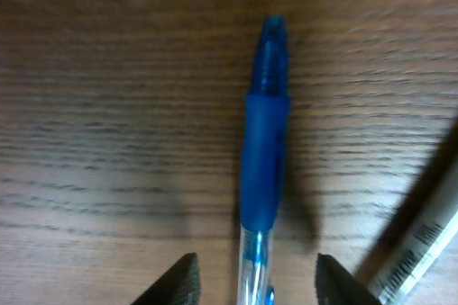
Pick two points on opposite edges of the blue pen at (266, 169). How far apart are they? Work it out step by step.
Actual size: about 1.2 cm
Endpoints: (240, 168), (283, 171)
Apparent size = sqrt((283 - 240)^2 + (171 - 168)^2) = 43 px
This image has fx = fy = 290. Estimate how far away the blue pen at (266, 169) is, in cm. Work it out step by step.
Distance = focal length * actual size / apparent size = 290 * 1.2 / 43 = 8.1 cm
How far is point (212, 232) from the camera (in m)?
0.103
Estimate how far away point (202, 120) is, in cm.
8.4
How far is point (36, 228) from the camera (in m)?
0.109
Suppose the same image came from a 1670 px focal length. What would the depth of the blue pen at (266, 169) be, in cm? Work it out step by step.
Distance = focal length * actual size / apparent size = 1670 * 1.2 / 43 = 46.6 cm
